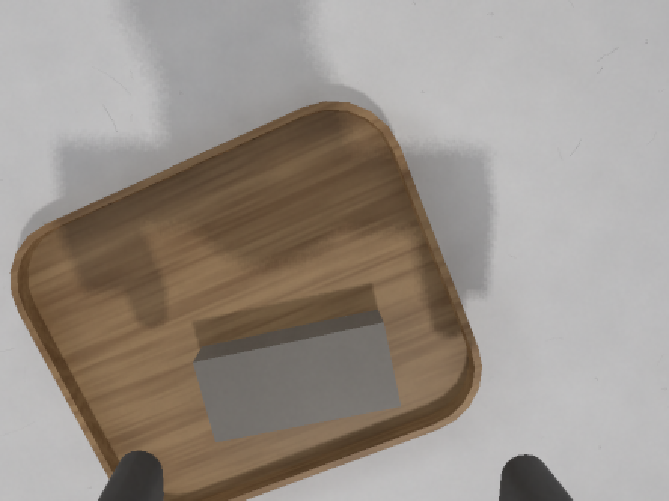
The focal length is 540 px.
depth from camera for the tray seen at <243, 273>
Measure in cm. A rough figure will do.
20 centimeters

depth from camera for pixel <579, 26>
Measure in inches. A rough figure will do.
7 inches

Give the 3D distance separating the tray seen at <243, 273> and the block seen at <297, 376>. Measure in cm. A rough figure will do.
4 centimeters

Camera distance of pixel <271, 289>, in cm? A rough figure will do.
20 centimeters

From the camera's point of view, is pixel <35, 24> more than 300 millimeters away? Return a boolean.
false

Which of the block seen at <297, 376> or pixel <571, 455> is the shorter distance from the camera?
the block seen at <297, 376>

